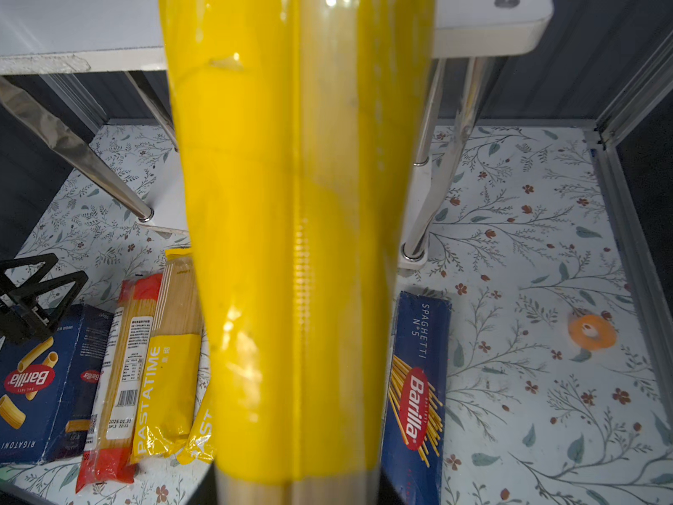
deeper object, the spot at <578, 183> vs the spot at <517, 433>: the spot at <578, 183>
which farther the spot at <162, 176> vs the spot at <64, 464>: the spot at <162, 176>
far object the spot at <75, 317> vs the spot at <145, 241>: the spot at <145, 241>
the spot at <565, 234> depth (from camera): 486 millimeters
